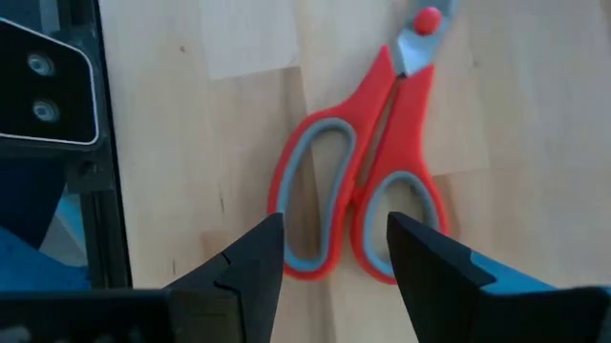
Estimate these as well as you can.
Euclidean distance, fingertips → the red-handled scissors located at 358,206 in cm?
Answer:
2.1
